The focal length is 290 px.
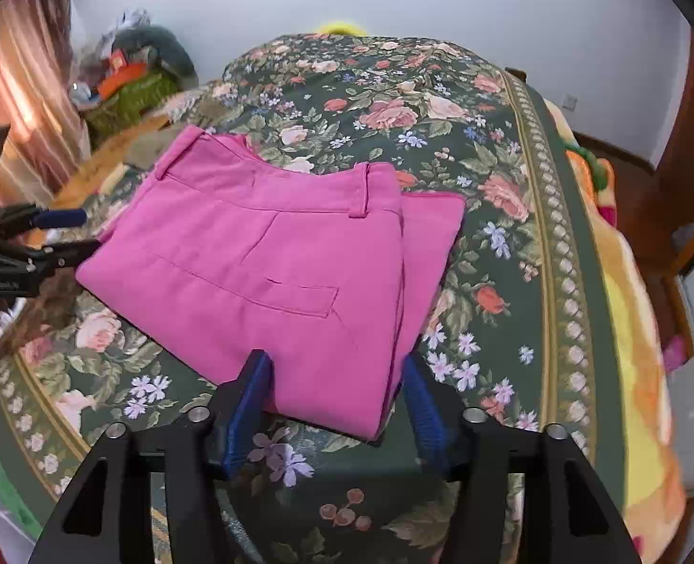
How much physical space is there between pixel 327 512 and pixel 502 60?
5.680 feet

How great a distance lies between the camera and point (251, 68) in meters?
0.551

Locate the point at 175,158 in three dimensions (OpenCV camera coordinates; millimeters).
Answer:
(-130, -95, 183)

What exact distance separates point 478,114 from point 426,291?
0.902ft

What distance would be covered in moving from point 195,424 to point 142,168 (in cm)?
54.8

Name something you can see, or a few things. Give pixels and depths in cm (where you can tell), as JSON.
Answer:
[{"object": "floral bedspread", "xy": [486, 129], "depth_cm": 26.7}, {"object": "orange-yellow blanket", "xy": [629, 304]}, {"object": "pink pants", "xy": [267, 257], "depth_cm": 14.9}]

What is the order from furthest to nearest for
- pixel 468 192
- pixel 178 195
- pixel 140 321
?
pixel 468 192 → pixel 178 195 → pixel 140 321

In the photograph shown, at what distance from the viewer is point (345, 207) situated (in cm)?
16.6

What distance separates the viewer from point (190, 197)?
175 millimetres

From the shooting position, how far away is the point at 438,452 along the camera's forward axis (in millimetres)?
68

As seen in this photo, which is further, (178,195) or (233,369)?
(178,195)

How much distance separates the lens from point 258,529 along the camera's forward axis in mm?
74

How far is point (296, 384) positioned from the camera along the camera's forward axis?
0.112m

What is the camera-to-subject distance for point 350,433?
10.6 centimetres

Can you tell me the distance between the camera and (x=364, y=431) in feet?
0.339

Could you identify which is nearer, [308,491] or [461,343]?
[308,491]

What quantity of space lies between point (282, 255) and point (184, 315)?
5.9 cm

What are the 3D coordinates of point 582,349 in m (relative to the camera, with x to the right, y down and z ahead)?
(0.146, 0.041, 0.135)
